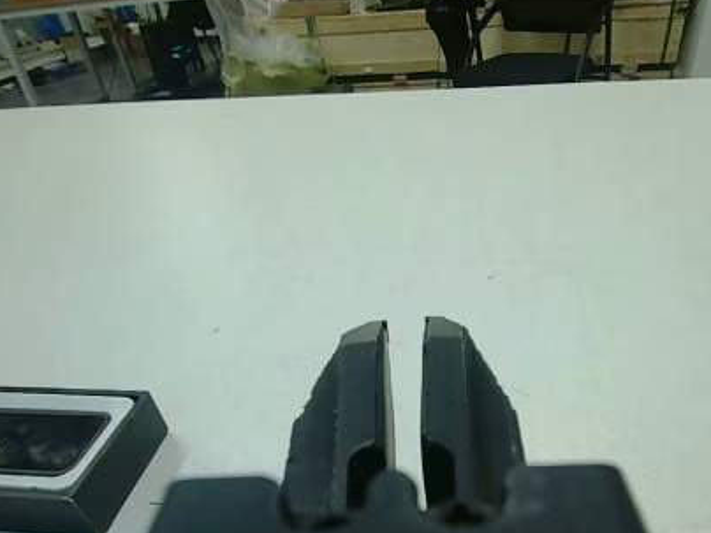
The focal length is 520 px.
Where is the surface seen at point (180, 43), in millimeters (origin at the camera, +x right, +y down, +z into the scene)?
(-1093, -1389, 3712)

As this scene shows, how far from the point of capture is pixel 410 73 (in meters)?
2.521

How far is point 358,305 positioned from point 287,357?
0.049 m

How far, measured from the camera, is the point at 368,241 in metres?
0.330

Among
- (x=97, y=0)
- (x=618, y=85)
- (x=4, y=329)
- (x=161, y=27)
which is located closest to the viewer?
(x=4, y=329)

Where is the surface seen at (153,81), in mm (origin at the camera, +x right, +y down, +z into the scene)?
(-1331, -1208, 3895)

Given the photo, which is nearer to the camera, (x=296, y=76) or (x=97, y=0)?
(x=296, y=76)

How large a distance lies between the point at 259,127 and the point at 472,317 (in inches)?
15.40

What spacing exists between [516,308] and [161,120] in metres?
0.510

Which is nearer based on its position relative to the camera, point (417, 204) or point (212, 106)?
point (417, 204)

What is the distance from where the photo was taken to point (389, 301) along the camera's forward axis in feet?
0.882

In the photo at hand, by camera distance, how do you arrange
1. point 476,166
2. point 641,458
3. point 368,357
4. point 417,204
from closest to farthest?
point 368,357 < point 641,458 < point 417,204 < point 476,166

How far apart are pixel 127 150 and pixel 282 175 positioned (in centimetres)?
19.0

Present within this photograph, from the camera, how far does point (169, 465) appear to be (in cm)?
19.2

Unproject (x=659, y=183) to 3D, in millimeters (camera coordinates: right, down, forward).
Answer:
(206, -57, 351)

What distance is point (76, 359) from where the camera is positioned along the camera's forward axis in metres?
0.259

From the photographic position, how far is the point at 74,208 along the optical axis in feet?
1.416

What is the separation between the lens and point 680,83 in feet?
1.802

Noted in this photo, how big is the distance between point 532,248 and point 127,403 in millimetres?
219

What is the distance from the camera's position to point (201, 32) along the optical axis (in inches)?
145.90

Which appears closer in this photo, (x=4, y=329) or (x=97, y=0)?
(x=4, y=329)

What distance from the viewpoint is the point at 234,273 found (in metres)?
0.315
